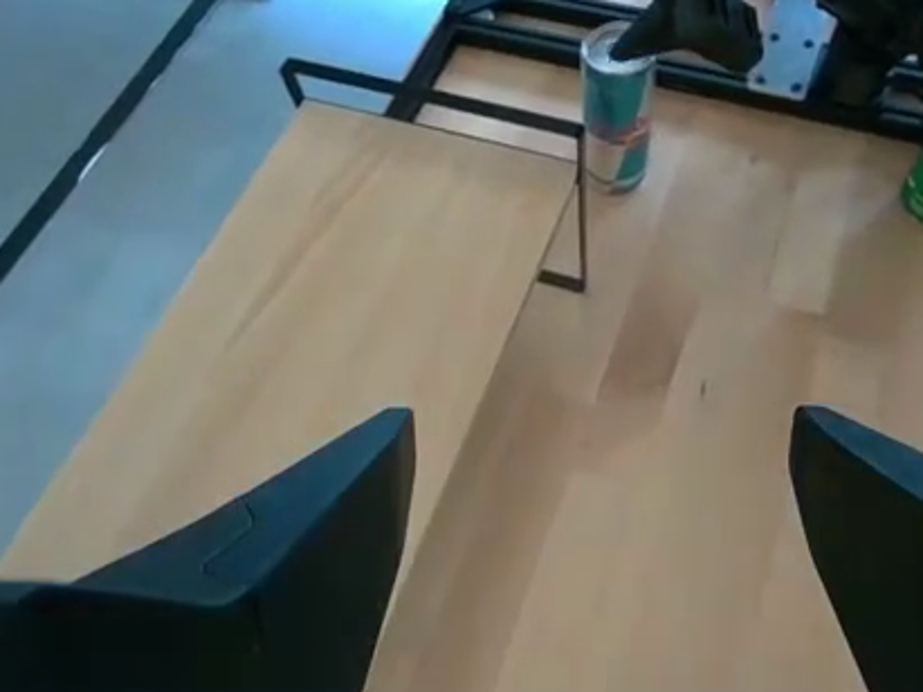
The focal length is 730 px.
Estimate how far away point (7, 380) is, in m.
1.518
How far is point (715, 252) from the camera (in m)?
0.579
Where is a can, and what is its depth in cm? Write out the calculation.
Position in the image: (616, 113)
Edge pixels: (618, 21), (618, 192)
Apparent size = 192 - 21 = 171 px
Real size ~ 13.4 cm
Depth = focal length * real size / apparent size = 730 * 13.4 / 171 = 57.2 cm
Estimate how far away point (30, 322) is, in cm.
158.9
